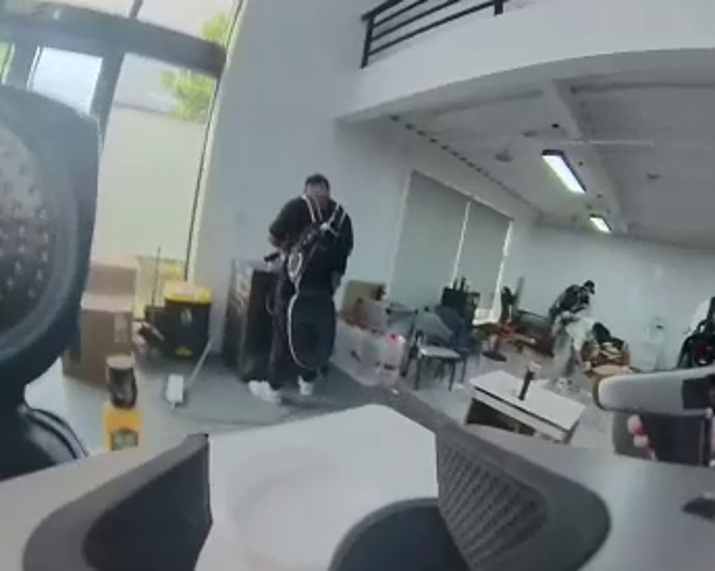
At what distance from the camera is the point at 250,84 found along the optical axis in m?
2.40

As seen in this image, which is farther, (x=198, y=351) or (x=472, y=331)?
(x=472, y=331)

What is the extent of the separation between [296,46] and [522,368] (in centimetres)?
521.5

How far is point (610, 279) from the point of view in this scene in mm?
4634

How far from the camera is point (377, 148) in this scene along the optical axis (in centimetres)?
339.1

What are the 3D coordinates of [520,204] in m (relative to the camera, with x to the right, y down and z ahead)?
(3.167, -1.535, 5.703)

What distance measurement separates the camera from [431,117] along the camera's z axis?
10.144 ft

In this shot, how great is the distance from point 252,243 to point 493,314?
4.83 metres

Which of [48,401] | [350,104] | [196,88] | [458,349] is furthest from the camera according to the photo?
[458,349]

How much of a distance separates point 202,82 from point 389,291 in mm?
3179

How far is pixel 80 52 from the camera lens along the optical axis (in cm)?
163.4

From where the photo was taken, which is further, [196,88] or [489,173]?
[489,173]

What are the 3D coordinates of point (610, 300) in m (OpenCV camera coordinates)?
(4.244, 0.264, 4.620)

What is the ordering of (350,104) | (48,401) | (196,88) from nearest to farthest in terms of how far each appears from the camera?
(48,401) → (196,88) → (350,104)

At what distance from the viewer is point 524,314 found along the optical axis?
221.96 inches

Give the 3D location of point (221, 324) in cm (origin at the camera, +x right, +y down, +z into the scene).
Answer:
(-116.2, 34.8, 253.2)

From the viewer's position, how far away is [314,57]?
8.768 ft

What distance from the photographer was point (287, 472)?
1.572ft

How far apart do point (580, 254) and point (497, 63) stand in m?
4.59

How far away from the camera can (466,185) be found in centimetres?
456.6

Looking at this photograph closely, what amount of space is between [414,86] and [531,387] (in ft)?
7.50

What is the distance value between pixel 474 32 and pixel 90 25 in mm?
3059

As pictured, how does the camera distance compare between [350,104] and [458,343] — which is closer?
[350,104]
